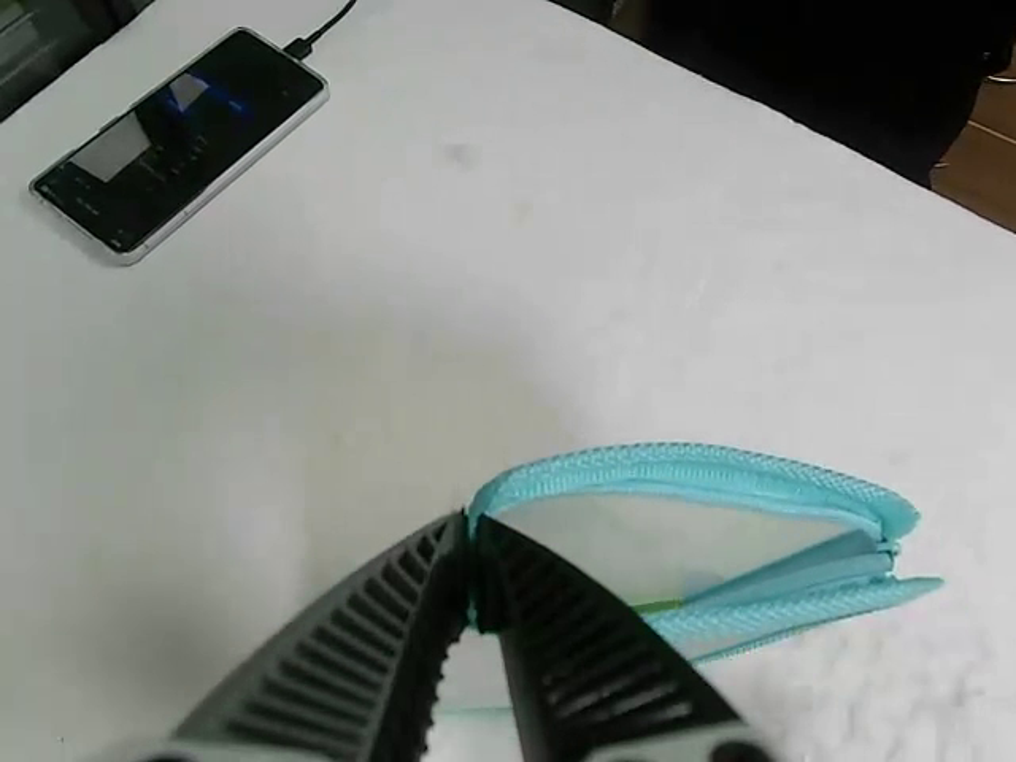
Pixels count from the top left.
The phone is at a depth of 0.40m.
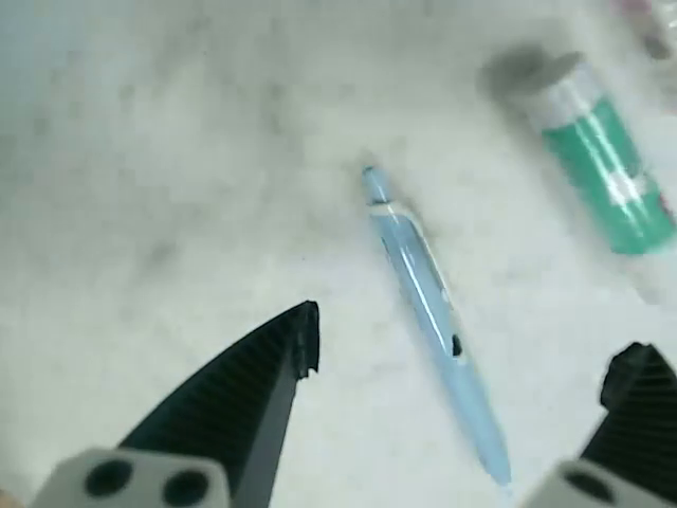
The slim light-blue plastic pen is at a depth of 0.17m.
